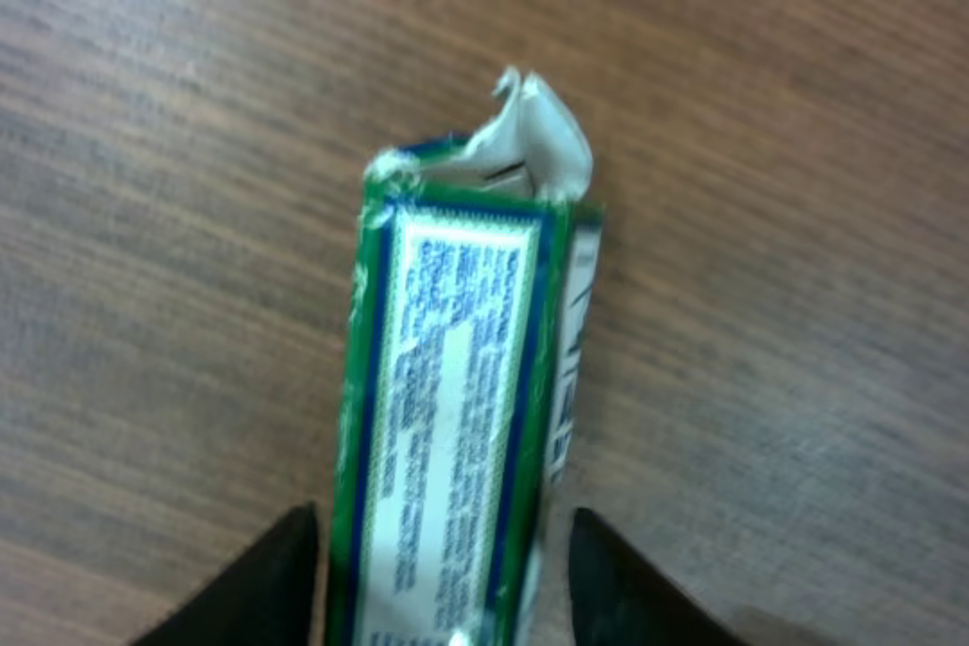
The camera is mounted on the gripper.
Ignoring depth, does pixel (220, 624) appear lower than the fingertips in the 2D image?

yes

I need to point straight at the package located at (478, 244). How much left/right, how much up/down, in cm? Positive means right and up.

(0.4, 5.1)

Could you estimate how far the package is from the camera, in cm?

6.9

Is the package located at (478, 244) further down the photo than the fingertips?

no

